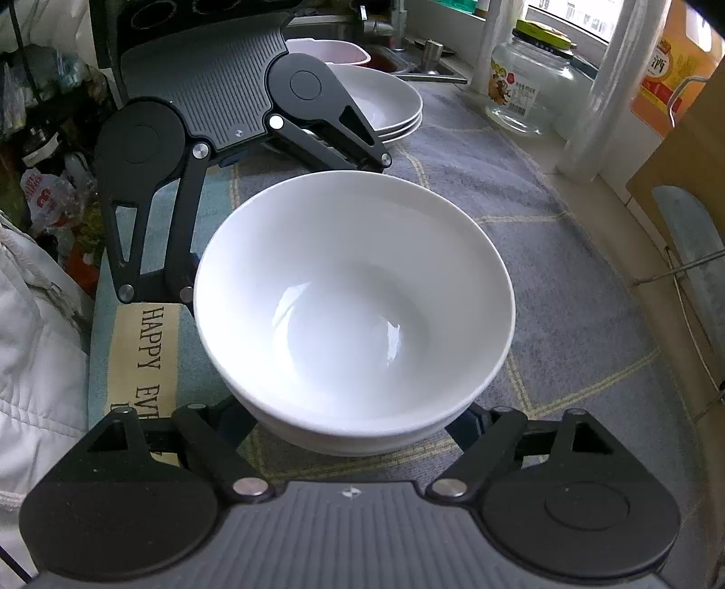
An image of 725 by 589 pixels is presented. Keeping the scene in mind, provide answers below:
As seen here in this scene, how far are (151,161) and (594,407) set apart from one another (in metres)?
0.285

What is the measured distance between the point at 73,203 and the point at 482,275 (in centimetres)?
188.4

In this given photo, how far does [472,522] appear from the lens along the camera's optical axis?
0.151ft

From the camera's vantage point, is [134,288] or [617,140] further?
[617,140]

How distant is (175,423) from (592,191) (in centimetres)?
43.4

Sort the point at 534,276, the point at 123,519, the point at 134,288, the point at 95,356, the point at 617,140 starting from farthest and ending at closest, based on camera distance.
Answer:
the point at 617,140, the point at 534,276, the point at 95,356, the point at 134,288, the point at 123,519

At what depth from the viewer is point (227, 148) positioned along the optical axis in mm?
131

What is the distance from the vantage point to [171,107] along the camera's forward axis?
112 millimetres

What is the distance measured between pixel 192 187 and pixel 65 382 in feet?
0.518

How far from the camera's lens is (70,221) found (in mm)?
1212

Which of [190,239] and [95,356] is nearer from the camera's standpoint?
[190,239]

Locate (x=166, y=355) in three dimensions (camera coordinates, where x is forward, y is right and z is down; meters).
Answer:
(0.185, -0.113, 0.028)

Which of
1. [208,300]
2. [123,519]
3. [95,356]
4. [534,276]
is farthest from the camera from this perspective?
[534,276]

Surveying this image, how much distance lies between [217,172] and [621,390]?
37.7 centimetres

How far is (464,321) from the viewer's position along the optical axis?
120mm

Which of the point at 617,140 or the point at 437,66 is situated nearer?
the point at 617,140

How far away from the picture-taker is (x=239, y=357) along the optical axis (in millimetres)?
102

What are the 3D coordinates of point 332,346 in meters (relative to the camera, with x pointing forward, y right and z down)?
(0.135, -0.008, 0.015)

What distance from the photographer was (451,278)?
0.129 metres

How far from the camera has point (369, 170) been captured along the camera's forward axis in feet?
0.586

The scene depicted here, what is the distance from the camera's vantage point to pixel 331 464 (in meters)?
0.161

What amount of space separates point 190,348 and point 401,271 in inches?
5.27

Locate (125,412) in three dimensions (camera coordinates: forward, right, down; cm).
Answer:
(7.8, -6.5, 2.9)
